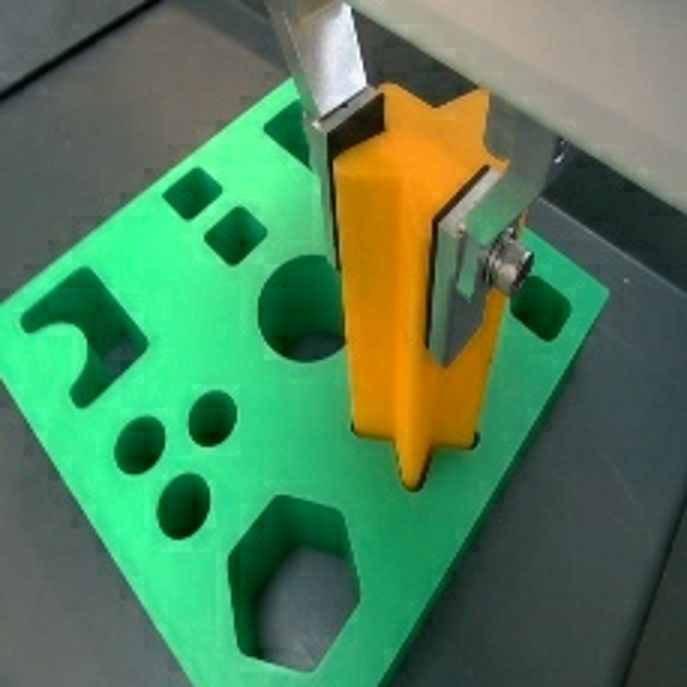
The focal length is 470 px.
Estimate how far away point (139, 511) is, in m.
0.19
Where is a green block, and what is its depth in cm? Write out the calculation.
Location: (154, 364)
Edge pixels: (34, 281), (464, 544)
Apparent size = sqrt((464 - 34)^2 + (544 - 281)^2) = 504 px
Real size: about 23.6 cm
Depth = focal length * real size / apparent size = 470 * 23.6 / 504 = 22.0 cm
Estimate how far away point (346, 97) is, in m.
0.13
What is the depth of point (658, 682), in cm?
19.8
